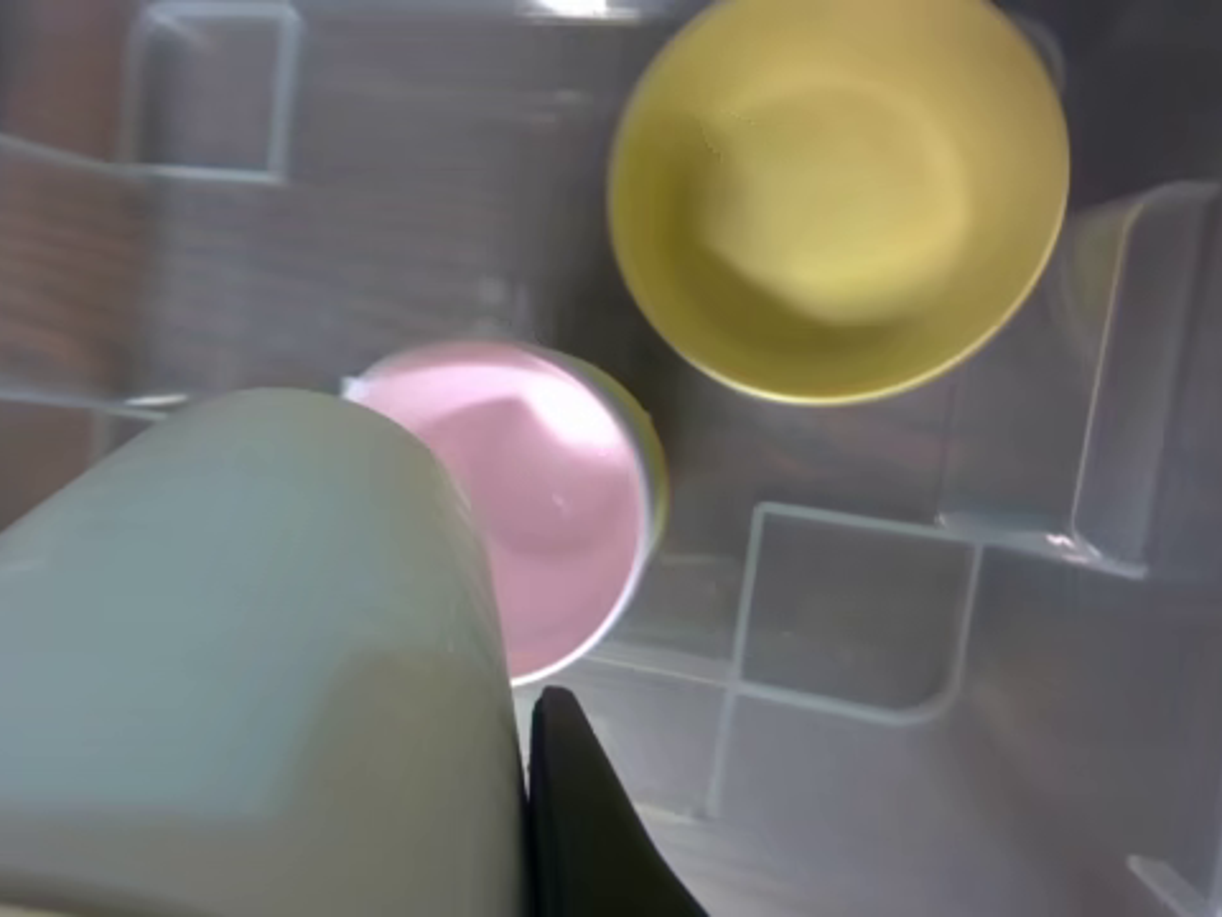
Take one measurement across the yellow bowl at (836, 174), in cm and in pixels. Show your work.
True span ≈ 11.8 cm
Opposite edges: (609, 202), (1062, 202)
Span in pixels = 1062 − 609 = 453 px
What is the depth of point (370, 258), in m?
0.331
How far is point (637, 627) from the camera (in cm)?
31.4
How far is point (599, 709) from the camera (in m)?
0.319
